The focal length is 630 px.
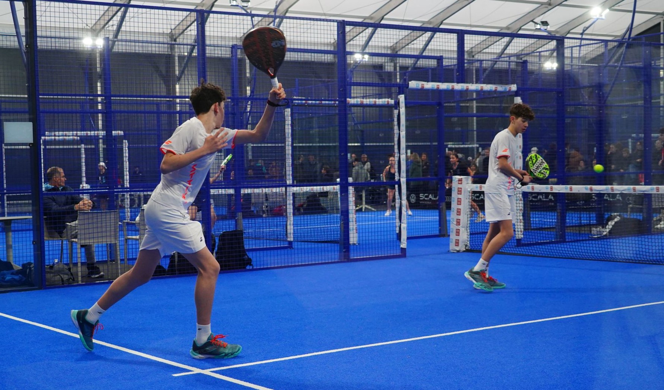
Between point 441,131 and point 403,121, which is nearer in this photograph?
point 403,121

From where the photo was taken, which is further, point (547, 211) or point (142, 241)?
point (547, 211)

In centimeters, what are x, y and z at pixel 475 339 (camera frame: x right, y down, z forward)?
(107, 108, 470)

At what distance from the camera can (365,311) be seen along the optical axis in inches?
227

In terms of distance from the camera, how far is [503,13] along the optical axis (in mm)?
23250

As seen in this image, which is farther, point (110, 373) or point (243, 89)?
point (243, 89)

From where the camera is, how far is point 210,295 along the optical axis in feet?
14.0

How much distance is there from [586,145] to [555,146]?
148cm

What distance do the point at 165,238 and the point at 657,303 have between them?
445 cm

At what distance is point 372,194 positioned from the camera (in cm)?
1731

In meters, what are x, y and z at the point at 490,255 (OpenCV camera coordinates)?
(1.68, 0.64, 6.67)

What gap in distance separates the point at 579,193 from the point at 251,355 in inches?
348

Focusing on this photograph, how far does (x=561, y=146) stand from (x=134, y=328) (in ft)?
25.2

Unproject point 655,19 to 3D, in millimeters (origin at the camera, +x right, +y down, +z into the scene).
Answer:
(12748, -6891, 24797)

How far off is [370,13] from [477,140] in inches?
293

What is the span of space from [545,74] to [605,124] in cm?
298

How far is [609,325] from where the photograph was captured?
16.5 ft

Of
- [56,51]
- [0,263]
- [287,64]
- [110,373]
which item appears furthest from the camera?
[287,64]

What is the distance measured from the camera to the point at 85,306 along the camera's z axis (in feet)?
20.3

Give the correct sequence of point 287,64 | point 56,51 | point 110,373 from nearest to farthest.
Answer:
point 110,373 < point 56,51 < point 287,64

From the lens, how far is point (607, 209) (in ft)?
41.0

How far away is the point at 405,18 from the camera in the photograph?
23172mm

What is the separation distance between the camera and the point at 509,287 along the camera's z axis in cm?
679
